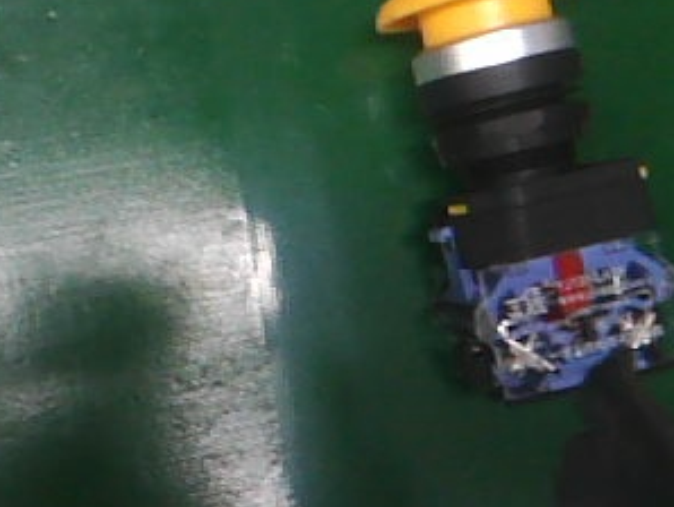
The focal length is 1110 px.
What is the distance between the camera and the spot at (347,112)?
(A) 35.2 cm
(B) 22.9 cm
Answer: B
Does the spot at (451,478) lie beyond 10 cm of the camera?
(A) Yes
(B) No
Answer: A
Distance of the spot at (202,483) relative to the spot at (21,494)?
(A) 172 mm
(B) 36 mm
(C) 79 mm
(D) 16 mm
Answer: B
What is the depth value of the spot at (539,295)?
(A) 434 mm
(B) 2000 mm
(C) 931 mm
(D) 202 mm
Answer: D
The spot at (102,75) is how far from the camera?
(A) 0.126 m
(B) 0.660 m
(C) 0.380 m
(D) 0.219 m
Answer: D
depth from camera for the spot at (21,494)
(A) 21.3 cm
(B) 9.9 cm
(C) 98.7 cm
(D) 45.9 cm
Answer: A
